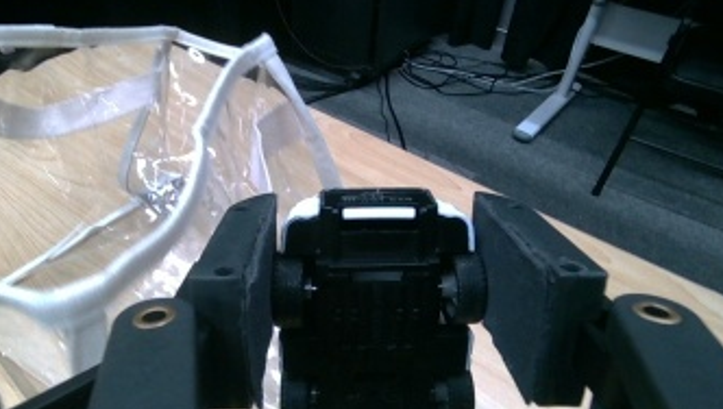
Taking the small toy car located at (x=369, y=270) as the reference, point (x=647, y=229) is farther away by 1.31 m.
